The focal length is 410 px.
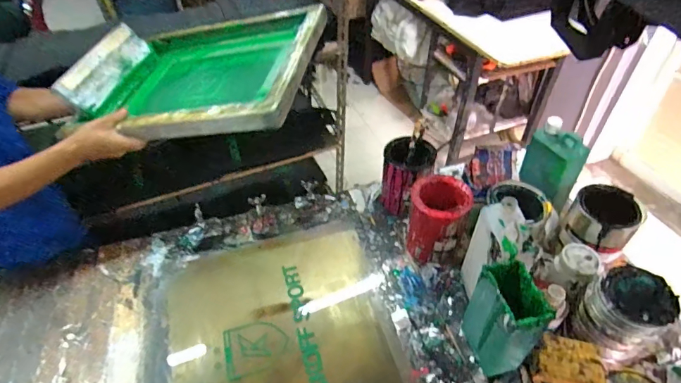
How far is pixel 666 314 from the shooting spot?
57.7 cm

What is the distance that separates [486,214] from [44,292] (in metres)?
0.85

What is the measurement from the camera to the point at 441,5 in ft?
6.60

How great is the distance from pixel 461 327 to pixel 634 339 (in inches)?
9.93

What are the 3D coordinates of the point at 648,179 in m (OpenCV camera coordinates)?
(1.603, -0.064, 2.131)

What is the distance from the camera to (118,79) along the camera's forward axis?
964 millimetres

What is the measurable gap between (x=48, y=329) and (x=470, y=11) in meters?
2.01

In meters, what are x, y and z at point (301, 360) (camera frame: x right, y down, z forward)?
(-0.068, 0.294, 0.710)

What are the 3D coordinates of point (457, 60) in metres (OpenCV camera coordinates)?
(0.561, -0.626, 1.960)

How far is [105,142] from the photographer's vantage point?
34.41 inches

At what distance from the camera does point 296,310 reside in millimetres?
774

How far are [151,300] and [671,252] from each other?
1.99 m

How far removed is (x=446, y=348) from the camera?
0.71 m

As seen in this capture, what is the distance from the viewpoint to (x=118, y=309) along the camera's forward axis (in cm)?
77.7

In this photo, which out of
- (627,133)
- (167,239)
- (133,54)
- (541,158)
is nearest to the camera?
(541,158)

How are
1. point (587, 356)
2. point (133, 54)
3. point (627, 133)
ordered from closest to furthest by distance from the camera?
point (587, 356)
point (133, 54)
point (627, 133)

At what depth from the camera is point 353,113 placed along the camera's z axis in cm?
268.6

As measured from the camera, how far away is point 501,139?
2306 millimetres

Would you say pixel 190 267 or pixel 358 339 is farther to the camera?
pixel 190 267

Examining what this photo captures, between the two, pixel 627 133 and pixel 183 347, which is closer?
pixel 183 347

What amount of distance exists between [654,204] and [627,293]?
75.60 inches

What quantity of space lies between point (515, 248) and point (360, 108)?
7.132 feet

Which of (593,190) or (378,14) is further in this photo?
(378,14)
